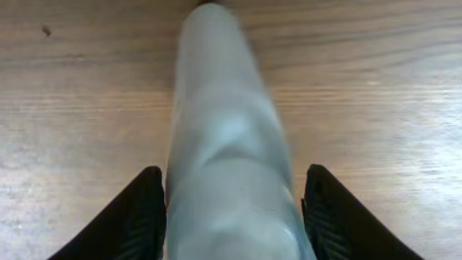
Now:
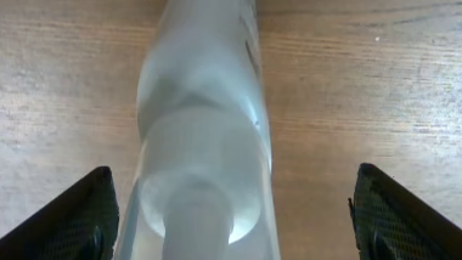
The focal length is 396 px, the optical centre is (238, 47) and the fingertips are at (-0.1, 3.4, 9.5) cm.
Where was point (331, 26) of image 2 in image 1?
[325, 74]
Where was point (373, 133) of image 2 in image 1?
[381, 179]
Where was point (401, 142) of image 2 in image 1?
[411, 186]
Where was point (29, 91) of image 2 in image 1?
[31, 166]
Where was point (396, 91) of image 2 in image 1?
[399, 134]
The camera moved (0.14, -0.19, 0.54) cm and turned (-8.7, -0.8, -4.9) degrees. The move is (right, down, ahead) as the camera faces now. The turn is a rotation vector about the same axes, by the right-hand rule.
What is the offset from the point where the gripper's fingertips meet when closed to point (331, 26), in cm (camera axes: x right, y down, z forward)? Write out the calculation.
Match in image 1: (325, 74)
Lens distortion: small
Corrected for the turn = (325, 74) rotated by (8.7, 0.8, 4.9) degrees = (331, 21)
Disparity in y = 21 - 26 = -5 px, too small to triangulate
Estimated depth ≈ 18.6 cm
Right of the camera = (x - centre x) · depth / focal length = (331 - 238) · 18.6 / 396 = 4.4 cm
Down from the camera = (y - centre y) · depth / focal length = (26 - 47) · 18.6 / 396 = -1.0 cm
From the fingertips = (right, down, depth) - fingertips = (4.4, -1.0, 18.6) - (-0.1, 3.4, 9.5) = (4.5, -4.4, 9.1) cm
Between the fingers? no
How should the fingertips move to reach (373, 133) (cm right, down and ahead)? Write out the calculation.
Match in image 1: (381, 179)
Lens distortion: small
Corrected for the turn = (381, 179) rotated by (8.7, 0.8, 4.9) degrees = (373, 127)
Disparity in y = 127 - 133 = -6 px, too small to triangulate
Estimated depth ≈ 21.5 cm
Right of the camera = (x - centre x) · depth / focal length = (373 - 238) · 21.5 / 396 = 7.3 cm
Down from the camera = (y - centre y) · depth / focal length = (133 - 47) · 21.5 / 396 = 4.7 cm
From the fingertips = (right, down, depth) - fingertips = (7.3, 4.7, 21.5) - (-0.1, 3.4, 9.5) = (7.4, 1.3, 12.0) cm
Between the fingers? no
